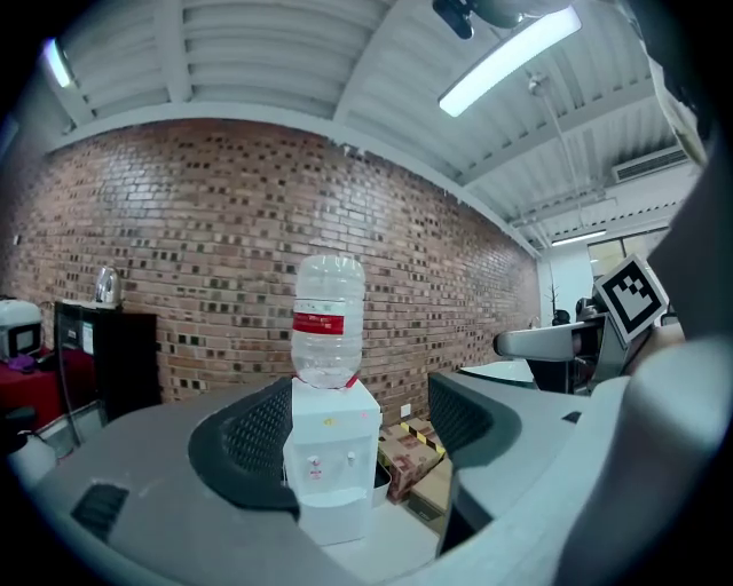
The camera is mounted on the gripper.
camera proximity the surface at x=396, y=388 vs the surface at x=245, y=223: the surface at x=245, y=223
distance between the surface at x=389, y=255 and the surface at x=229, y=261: 100cm
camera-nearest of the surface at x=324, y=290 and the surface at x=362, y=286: the surface at x=324, y=290
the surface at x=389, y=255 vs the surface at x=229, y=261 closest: the surface at x=229, y=261
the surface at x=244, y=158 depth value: 81cm
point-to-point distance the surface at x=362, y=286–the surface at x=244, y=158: 115cm
